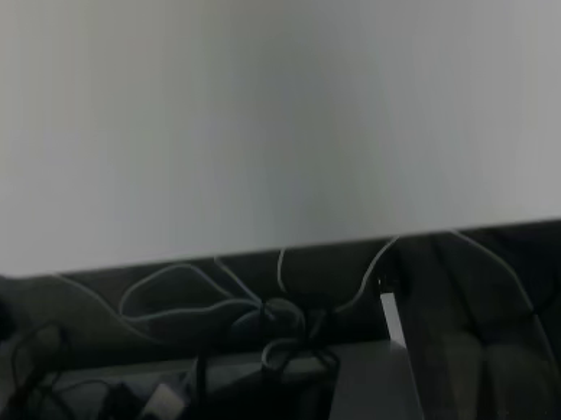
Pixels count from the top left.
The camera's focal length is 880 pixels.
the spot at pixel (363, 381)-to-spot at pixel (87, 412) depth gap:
25.7cm
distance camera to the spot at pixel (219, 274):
143.0cm
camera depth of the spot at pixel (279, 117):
43.5cm
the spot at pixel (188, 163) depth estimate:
45.6cm
